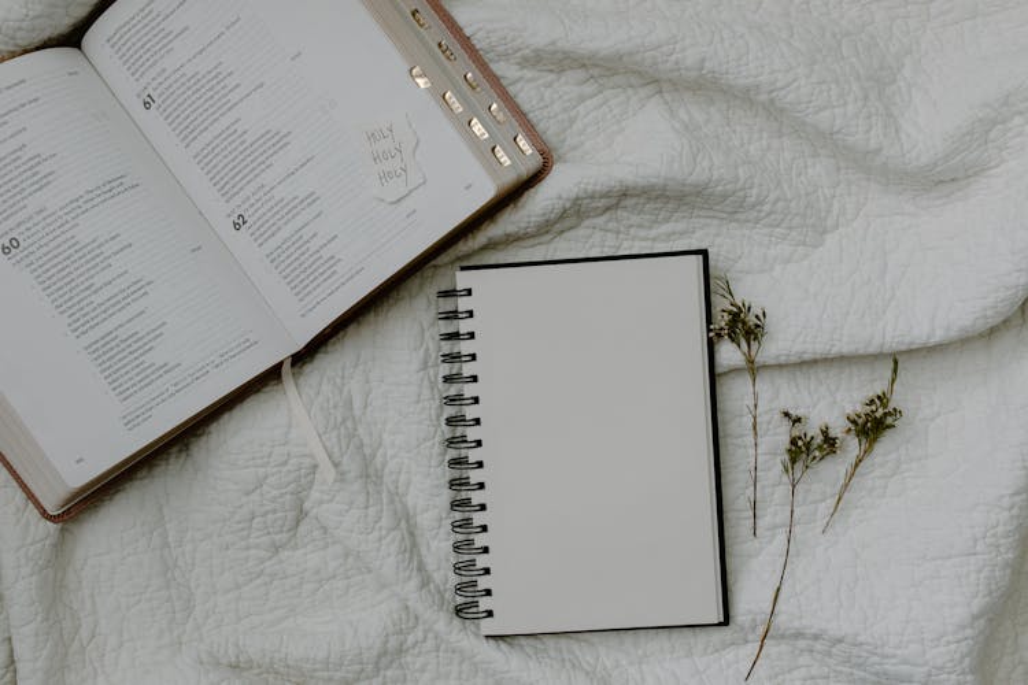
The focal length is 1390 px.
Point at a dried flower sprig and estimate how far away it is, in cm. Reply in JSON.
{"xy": [795, 471], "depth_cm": 80.4}
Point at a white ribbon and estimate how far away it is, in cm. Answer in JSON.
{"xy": [307, 428], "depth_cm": 80.5}
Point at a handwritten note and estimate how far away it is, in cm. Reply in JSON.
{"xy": [391, 158], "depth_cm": 76.6}
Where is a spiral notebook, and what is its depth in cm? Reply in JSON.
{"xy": [584, 445], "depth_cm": 79.3}
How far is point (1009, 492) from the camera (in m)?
0.78
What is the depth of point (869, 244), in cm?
79.8
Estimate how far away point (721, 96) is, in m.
0.80
